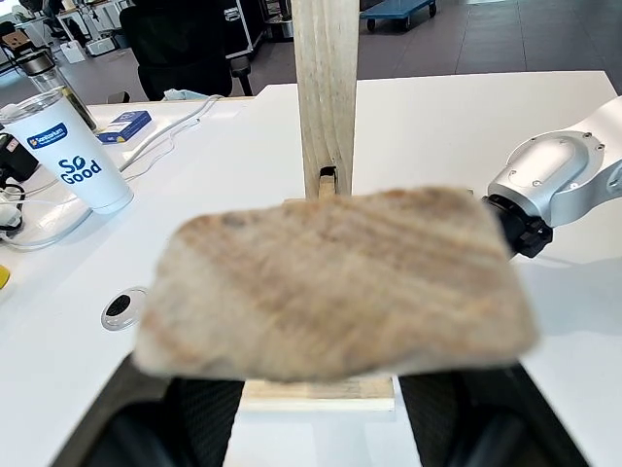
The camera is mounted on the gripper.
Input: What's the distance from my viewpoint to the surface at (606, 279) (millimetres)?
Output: 259 mm
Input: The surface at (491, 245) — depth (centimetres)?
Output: 6.2 cm
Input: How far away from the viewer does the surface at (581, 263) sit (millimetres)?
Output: 272 mm
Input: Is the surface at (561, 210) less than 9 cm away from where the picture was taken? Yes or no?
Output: no
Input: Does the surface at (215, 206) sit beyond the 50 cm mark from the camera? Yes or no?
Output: no
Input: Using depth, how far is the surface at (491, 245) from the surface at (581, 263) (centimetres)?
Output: 29.6 cm
